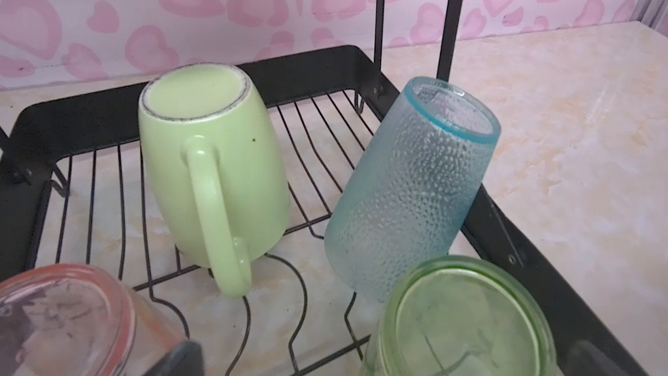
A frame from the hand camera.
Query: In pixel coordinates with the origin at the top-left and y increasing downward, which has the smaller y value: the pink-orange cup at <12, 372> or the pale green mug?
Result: the pale green mug
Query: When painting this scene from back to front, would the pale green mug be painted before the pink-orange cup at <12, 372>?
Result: yes
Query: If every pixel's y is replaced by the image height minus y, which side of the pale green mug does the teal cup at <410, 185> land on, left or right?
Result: right
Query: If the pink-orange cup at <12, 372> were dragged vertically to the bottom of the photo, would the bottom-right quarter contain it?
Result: no
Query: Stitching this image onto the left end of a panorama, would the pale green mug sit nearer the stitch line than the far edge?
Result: no
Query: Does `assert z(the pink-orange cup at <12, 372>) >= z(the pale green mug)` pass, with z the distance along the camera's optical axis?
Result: no
